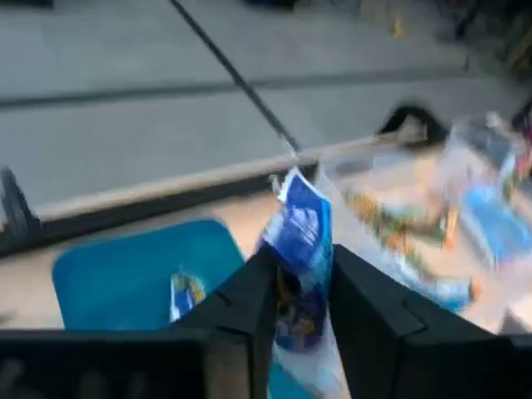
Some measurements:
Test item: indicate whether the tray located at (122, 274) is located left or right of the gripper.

Measured against the claw, the tray located at (122, 274) lies left.

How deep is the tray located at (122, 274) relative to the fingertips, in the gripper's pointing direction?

Counting only the direction the gripper points, the tray located at (122, 274) is ahead of the jaw tips by 0.157m.

